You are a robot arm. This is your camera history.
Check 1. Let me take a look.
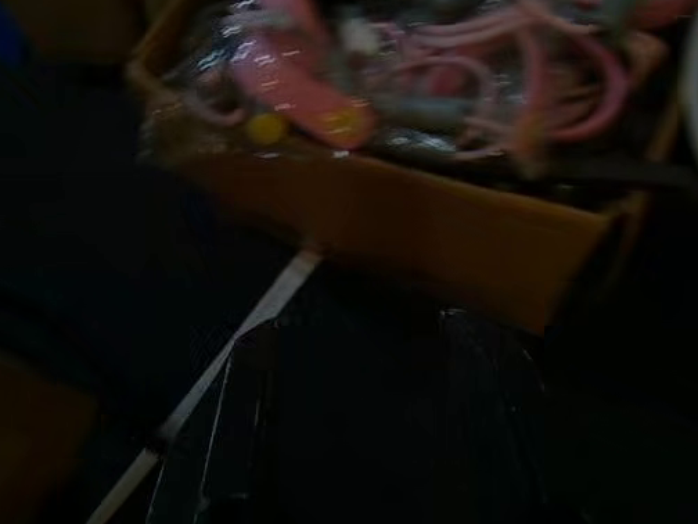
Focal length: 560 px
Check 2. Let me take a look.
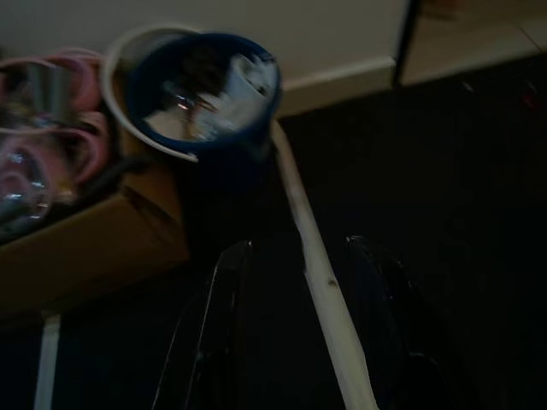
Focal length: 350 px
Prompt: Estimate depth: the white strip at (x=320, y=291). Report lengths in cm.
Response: 76.2

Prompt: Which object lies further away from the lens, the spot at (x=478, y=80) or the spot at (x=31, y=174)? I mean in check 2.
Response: spot at (x=478, y=80)

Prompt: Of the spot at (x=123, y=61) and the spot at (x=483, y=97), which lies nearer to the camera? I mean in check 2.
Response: spot at (x=123, y=61)

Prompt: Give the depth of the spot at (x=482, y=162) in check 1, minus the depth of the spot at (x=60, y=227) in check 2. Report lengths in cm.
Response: -7.9

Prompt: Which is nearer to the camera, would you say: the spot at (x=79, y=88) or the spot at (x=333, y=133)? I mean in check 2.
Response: spot at (x=79, y=88)

